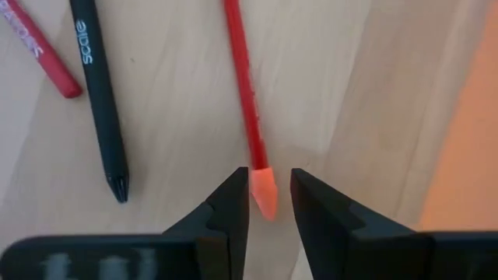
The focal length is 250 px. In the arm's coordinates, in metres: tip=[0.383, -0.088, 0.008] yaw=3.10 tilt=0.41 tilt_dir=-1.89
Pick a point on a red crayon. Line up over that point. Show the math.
Red crayon: at (39, 47)
Where the gripper would land: (267, 177)
Gap right in the image ~ -0.104 m
Gap up in the image ~ 0.059 m
Image right, in the arm's axes = (cos(yaw), sin(yaw)) = (cos(3.10), sin(3.10)) = (-0.999, 0.042)
Image up, in the arm's axes = (-sin(yaw), cos(yaw)) = (-0.042, -0.999)
Move = gap right * image right + gap up * image up = -0.104 * (-0.999, 0.042) + 0.059 * (-0.042, -0.999) = (0.101, -0.063) m
Target = tip + move = (0.383, -0.088) + (0.101, -0.063) = (0.484, -0.151) m
Distance to move = sqrt(0.101**2 + (-0.063)**2) = 0.119 m
Lined up before moving (within 0.02 m)? 0.119 >= 0.02, so no
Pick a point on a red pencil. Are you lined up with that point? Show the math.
Red pencil: at (245, 93)
Where the gripper would land: (267, 177)
Gap right in the image ~ -0.011 m
Gap up in the image ~ 0.041 m
Image right, in the arm's axes = (cos(yaw), sin(yaw)) = (cos(3.10), sin(3.10)) = (-0.999, 0.042)
Image up, in the arm's axes = (-sin(yaw), cos(yaw)) = (-0.042, -0.999)
Move = gap right * image right + gap up * image up = -0.011 * (-0.999, 0.042) + 0.041 * (-0.042, -0.999) = (0.009, -0.041) m
Target = tip + move = (0.383, -0.088) + (0.009, -0.041) = (0.392, -0.129) m
Distance to move = sqrt(0.009**2 + (-0.041)**2) = 0.042 m
Lined up (within 0.02 m)? 0.042 >= 0.02, so no
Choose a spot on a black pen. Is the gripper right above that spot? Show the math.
Black pen: at (97, 102)
Where the gripper would land: (267, 177)
Gap right in the image ~ -0.077 m
Gap up in the image ~ 0.034 m
Image right, in the arm's axes = (cos(yaw), sin(yaw)) = (cos(3.10), sin(3.10)) = (-0.999, 0.042)
Image up, in the arm's axes = (-sin(yaw), cos(yaw)) = (-0.042, -0.999)
Move = gap right * image right + gap up * image up = -0.077 * (-0.999, 0.042) + 0.034 * (-0.042, -0.999) = (0.075, -0.037) m
Target = tip + move = (0.383, -0.088) + (0.075, -0.037) = (0.458, -0.125) m
Distance to move = sqrt(0.075**2 + (-0.037)**2) = 0.084 m
Lined up (within 0.02 m)? 0.084 >= 0.02, so no
